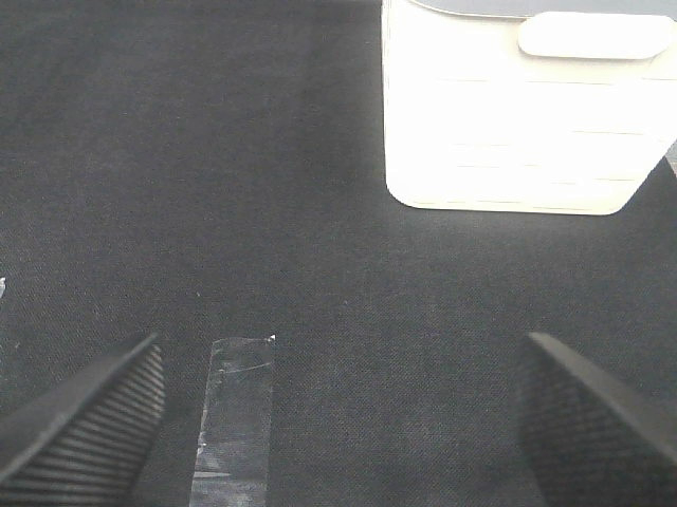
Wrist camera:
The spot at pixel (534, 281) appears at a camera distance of 43 centimeters.
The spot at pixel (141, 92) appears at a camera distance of 57 centimeters.
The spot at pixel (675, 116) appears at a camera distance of 37 centimeters.
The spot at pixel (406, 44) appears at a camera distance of 35 centimeters.
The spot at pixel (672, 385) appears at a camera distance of 38 centimeters.
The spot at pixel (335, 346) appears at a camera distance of 39 centimeters.
